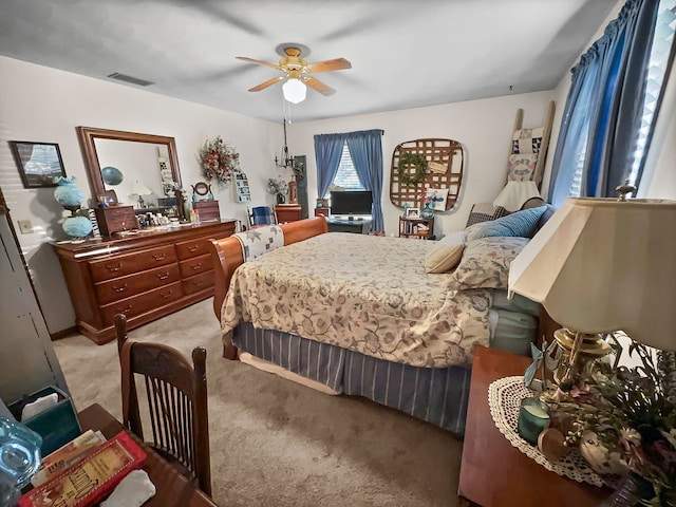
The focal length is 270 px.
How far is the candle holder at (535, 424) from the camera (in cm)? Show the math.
Opposite edges: (534, 396), (534, 445)
True size ~ 13.3 cm
Apparent size = 445 - 396 = 49 px
Depth = focal length * true size / apparent size = 270 * 13.3 / 49 = 73.3 cm
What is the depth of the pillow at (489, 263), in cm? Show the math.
Opposite edges: (449, 286), (528, 239)
True size ~ 45.7 cm
Apparent size = sqrt((528 - 449)**2 + (286 - 239)**2) = 92 px
Depth = focal length * true size / apparent size = 270 * 45.7 / 92 = 134.1 cm
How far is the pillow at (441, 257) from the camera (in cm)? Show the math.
Opposite edges: (425, 259), (461, 259)
True size ~ 22.8 cm
Apparent size = 461 - 425 = 36 px
Depth = focal length * true size / apparent size = 270 * 22.8 / 36 = 171.0 cm
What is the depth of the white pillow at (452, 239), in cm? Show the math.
Opposite edges: (438, 242), (465, 239)
True size ~ 20.2 cm
Apparent size = sqrt((465 - 438)**2 + (242 - 239)**2) = 27 px
Depth = focal length * true size / apparent size = 270 * 20.2 / 27 = 202.0 cm
